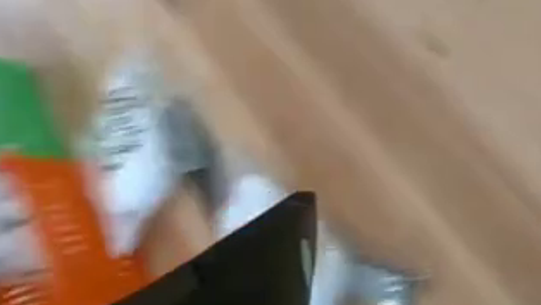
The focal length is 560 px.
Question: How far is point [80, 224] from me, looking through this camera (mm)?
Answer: 352 millimetres.

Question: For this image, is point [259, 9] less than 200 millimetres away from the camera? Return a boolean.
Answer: False

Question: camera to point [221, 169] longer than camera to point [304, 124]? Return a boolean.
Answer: True

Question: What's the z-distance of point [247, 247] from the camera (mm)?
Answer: 81 millimetres.

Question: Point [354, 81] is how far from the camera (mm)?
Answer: 245 millimetres.

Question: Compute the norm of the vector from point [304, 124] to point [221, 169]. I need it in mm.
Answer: 64 millimetres.

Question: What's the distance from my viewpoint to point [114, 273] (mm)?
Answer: 349 millimetres.

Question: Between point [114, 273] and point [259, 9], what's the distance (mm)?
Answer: 175 millimetres.

